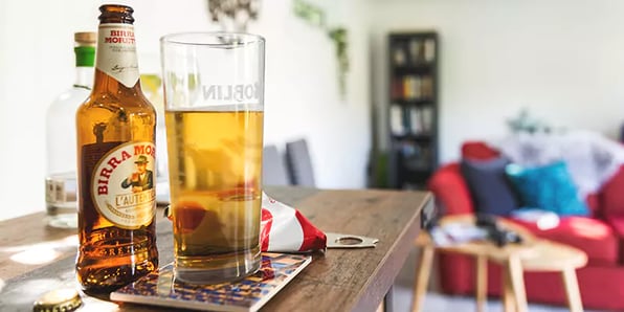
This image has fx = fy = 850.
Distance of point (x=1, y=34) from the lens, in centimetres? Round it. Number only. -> 104
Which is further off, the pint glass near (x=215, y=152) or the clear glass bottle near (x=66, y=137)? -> clear glass bottle
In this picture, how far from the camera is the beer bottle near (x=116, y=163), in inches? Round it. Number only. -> 26
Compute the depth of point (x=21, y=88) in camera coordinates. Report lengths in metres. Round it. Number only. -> 1.06
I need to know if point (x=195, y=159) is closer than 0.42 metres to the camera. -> no
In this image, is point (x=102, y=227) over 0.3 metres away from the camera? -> yes
